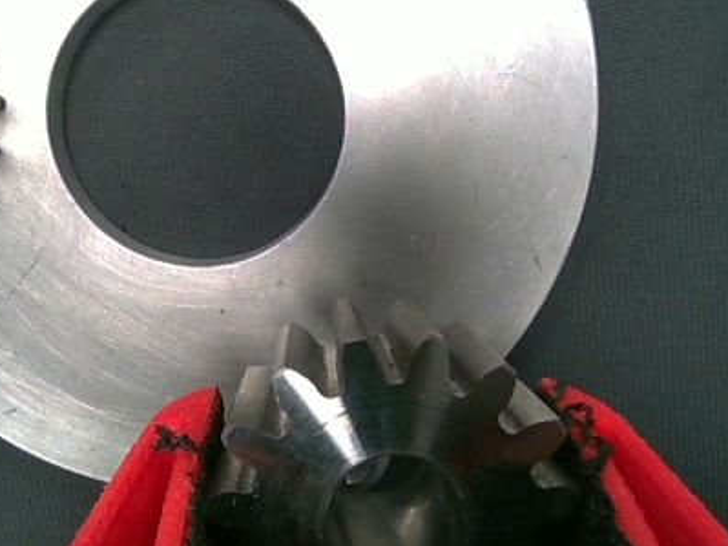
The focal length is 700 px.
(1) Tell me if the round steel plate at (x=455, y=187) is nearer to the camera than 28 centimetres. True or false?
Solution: True
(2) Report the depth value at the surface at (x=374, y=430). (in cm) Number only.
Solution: 7.7
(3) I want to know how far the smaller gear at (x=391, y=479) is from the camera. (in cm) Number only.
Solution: 8.9
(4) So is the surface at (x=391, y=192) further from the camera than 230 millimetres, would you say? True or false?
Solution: False
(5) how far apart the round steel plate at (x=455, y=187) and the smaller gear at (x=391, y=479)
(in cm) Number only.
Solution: 5.4
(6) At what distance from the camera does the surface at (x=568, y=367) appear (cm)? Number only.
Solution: 13.8
